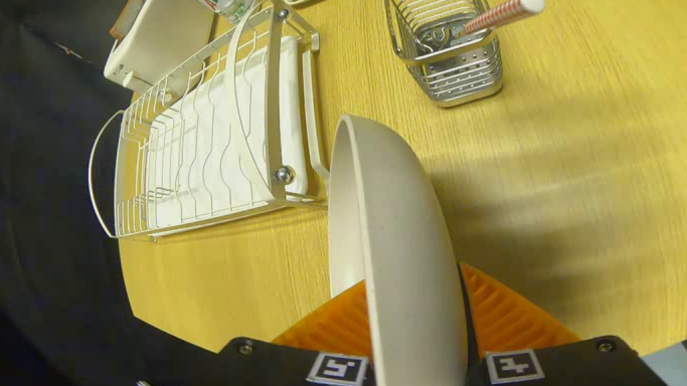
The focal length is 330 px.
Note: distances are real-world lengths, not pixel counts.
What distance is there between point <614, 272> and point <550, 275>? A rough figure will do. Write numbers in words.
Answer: Five centimetres
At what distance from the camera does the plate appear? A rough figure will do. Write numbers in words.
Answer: Nine centimetres
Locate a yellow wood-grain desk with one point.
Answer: <634, 98>
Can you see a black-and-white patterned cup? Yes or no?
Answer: No
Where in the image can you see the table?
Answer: <634, 147>
